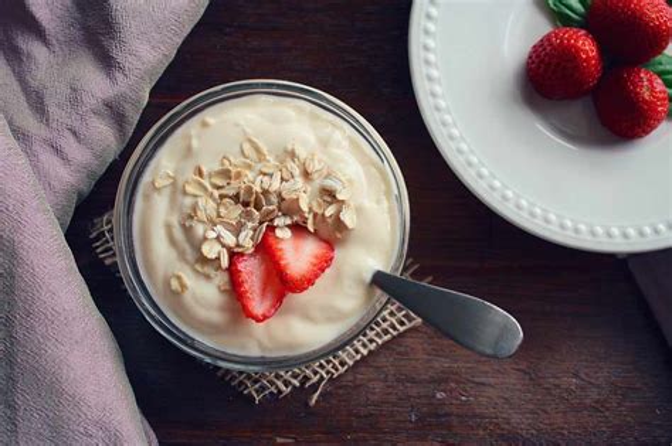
Prompt: What's the distance from my viewpoint to the metal spoon at (457, 315)? A rough figure will do.
Response: 602 millimetres

Prompt: What's the distance from my viewpoint to the glass bowl at (131, 194)? A rough figure will do.
Response: 634 millimetres

Prompt: What's the distance from my viewpoint to the strawberry slice at (298, 258)? A rough figure will do.
Response: 608 millimetres

